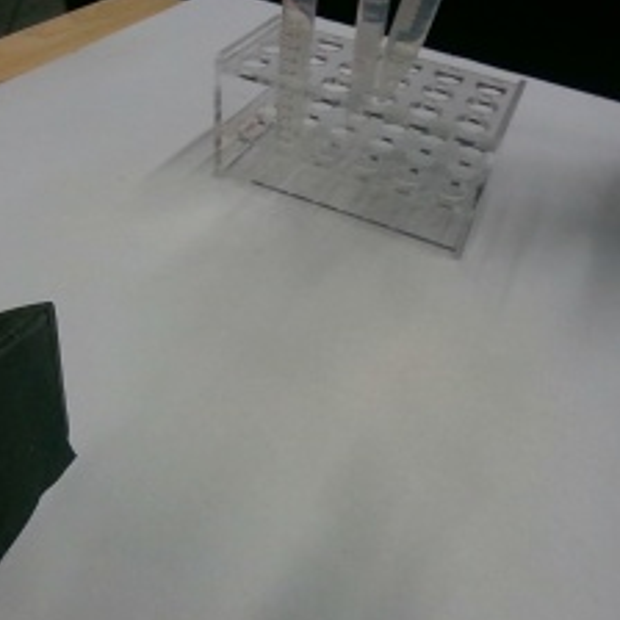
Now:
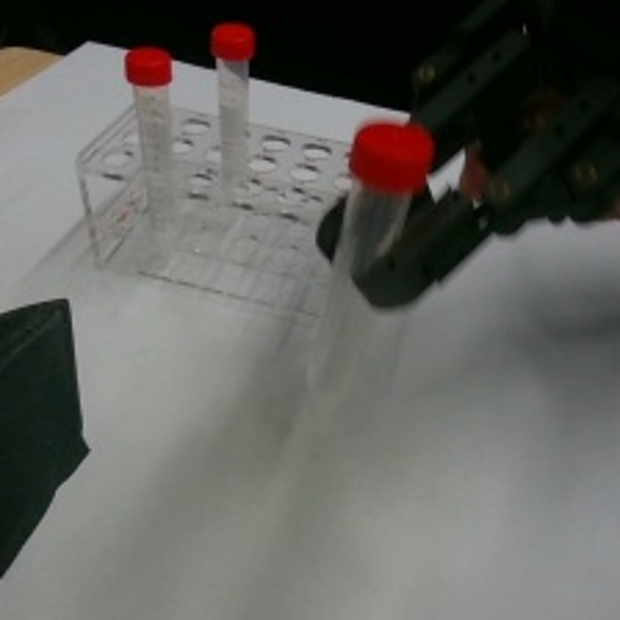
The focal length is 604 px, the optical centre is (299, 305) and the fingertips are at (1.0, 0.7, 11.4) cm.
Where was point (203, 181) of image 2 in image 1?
[337, 87]
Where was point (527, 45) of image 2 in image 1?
out of view
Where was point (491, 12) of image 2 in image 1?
out of view
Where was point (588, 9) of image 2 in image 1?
out of view
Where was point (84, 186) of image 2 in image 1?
[218, 93]
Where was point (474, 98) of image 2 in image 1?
out of view
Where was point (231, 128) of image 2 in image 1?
[366, 47]
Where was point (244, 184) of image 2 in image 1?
[377, 94]
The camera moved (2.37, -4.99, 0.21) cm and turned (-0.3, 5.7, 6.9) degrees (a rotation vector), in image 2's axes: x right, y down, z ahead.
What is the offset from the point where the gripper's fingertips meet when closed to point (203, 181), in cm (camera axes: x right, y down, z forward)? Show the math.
In image 1: (337, 87)
Lens distortion: small
Without the rotation = (337, 87) rotated by (0.3, -5.7, -6.9) degrees = (250, 84)
Shift in y = 84 − 181 = -97 px
Pixels from centre = 84 − 305 = -221 px
Depth = (focal length × move down − pixels from centre × move ahead) ÷ shift = (604 × (-4.99) − (-221) × 0.21) ÷ (-97) = (-3013.96 − (-46.41)) ÷ (-97) = -2967.55 ÷ (-97) = 30.6 cm
Right of the camera = (x − centre x) × depth ÷ focal length = (203 − 299) × 30.6 ÷ 604 = -4.9 cm
Down from the camera = (y − centre y) × depth ÷ focal length = (181 − 305) × 30.6 ÷ 604 = -6.3 cm
From the fingertips = (right, down, depth) − fingertips = (-4.9, -6.3, 30.6) − (1.0, 0.7, 11.4) = (-5.9, -7.0, 19.2) cm
If I closed now, would that point be between the fingertips? no
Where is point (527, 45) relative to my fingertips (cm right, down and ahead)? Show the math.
In image 1: out of view, so can't triangulate
Depth ≈ 18.4 cm
Right of the camera = (x − centre x) × depth ÷ focal length = (527 − 299) × 18.4 ÷ 604 = 6.9 cm
Down from the camera = (y − centre y) × depth ÷ focal length = (45 − 305) × 18.4 ÷ 604 = -7.9 cm
From the fingertips = (right, down, depth) − fingertips = (6.9, -7.9, 18.4) − (1.0, 0.7, 11.4) = (5.9, -8.6, 7.0) cm
If I closed now, would that point be between the fingertips? no
